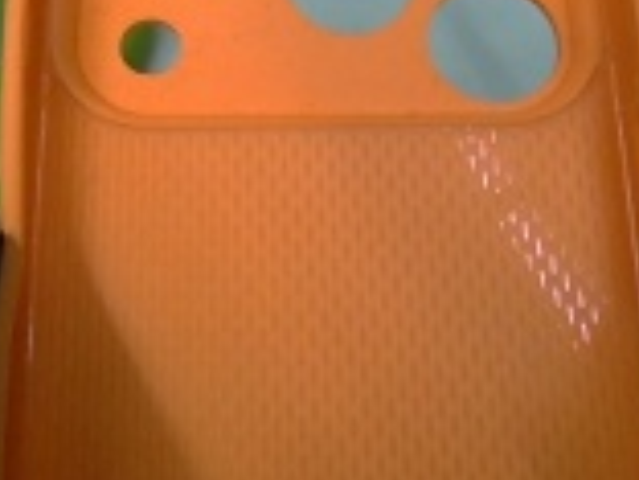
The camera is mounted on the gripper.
Query: Need depth of the orange soft plastic phone case @ (346, 285) from the camera. A rough figure will do.
Result: ~92 mm
Query: I want to know how far pixel (587, 223) is from the camera. A rough figure will do.
Result: ~96 mm
Query: the depth at pixel (219, 190)? A rough figure will do.
Result: ~94 mm
Query: pixel (129, 92) further than 70 mm from cam
Result: Yes
Query: What's the range from the camera to pixel (182, 400)? A rough figure will do.
Result: ~88 mm
Query: Please report the distance between the lens and pixel (337, 379). A rough figure will do.
Result: ~90 mm
Query: What distance separates the orange soft plastic phone case @ (346, 285) from pixel (587, 223)? A rough figure will do.
Result: ~26 mm
